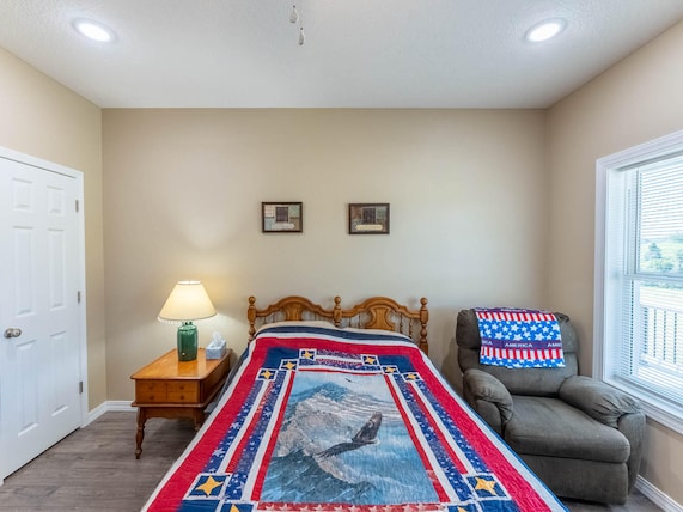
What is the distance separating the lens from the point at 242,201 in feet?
9.23

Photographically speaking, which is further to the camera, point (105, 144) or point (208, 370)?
point (105, 144)

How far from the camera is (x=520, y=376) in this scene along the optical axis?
7.77 feet

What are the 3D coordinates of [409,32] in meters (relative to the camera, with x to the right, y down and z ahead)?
(0.40, -1.31, 1.83)

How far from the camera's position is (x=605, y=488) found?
180 cm

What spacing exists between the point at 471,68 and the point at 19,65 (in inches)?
123

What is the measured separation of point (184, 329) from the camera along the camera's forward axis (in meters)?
2.47

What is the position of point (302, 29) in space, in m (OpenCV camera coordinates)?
(-0.22, -1.23, 1.67)

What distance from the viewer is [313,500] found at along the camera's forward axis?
1.06 m

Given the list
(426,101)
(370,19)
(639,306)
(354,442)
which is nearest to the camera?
(354,442)

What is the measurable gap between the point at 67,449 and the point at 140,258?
1544 millimetres

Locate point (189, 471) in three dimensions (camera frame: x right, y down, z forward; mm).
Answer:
(-587, 831, 1173)

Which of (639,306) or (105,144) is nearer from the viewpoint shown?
(639,306)

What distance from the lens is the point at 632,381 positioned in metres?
2.19

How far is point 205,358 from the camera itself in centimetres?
258

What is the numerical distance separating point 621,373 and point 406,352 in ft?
4.99

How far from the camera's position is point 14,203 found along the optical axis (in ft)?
6.63

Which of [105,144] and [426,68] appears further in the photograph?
[105,144]

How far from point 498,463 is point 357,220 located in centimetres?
201

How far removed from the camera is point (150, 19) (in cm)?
170

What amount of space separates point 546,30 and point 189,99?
2.63m

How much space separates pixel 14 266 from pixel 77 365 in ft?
3.24

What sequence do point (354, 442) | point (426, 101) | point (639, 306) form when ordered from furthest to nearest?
point (426, 101), point (639, 306), point (354, 442)
